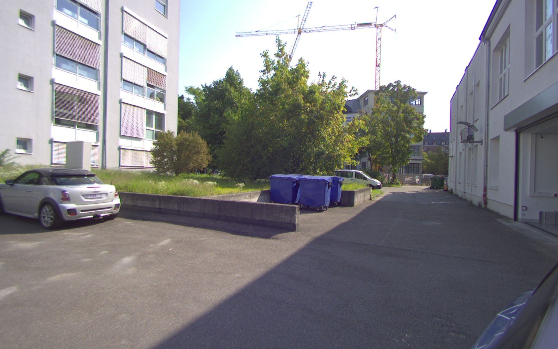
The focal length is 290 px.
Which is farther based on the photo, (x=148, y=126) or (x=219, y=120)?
(x=219, y=120)

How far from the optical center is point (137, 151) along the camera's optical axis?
837 inches

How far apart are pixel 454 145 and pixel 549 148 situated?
19.0 metres

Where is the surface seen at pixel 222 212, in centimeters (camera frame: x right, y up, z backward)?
(-142, -104, -767)

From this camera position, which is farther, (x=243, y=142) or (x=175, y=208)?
(x=243, y=142)

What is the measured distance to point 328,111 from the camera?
59.6 ft

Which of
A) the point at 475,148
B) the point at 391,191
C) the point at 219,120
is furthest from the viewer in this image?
the point at 219,120

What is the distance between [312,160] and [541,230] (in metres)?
11.6

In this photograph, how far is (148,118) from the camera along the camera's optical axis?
87.3 ft

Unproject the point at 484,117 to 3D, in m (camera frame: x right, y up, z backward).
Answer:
(11.17, 2.75, -15.45)

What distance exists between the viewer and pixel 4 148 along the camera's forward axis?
1377 cm

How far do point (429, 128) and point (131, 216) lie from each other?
42257 mm

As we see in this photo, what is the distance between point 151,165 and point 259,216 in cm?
1806

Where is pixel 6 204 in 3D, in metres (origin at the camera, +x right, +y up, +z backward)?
(-7.08, -0.83, -7.59)

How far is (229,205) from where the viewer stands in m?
7.59

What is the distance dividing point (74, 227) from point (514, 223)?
1293cm

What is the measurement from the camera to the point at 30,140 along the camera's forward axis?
1486 cm

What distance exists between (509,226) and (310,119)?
10265mm

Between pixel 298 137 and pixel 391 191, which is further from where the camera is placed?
pixel 391 191

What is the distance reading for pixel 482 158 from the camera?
1557 cm

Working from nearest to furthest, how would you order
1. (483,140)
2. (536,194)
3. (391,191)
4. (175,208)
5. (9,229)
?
(9,229) → (175,208) → (536,194) → (483,140) → (391,191)

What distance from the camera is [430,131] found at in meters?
40.7

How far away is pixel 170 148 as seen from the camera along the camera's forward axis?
1873 centimetres
